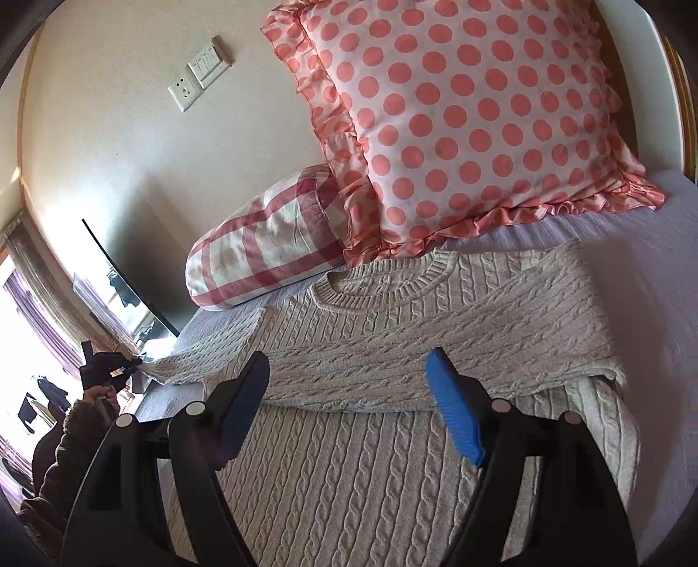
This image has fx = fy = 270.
Let me know the depth of the spot at pixel 260,423. Use centimeters.

The camera is 26.3 cm from the spot at pixel 260,423.

Range to the spot at pixel 216,117? Use centimeters.

42.6 cm from the camera.

From where this photo was taken, how far away is the spot at pixel 271,346? Use centimeters.

The depth is 36.3 cm.

The spot at pixel 264,290 — depth? Use centimeters.

Close to 47.3 cm.

Of the spot at pixel 155,189 and the spot at pixel 312,54, is the latter farther from the camera?

no

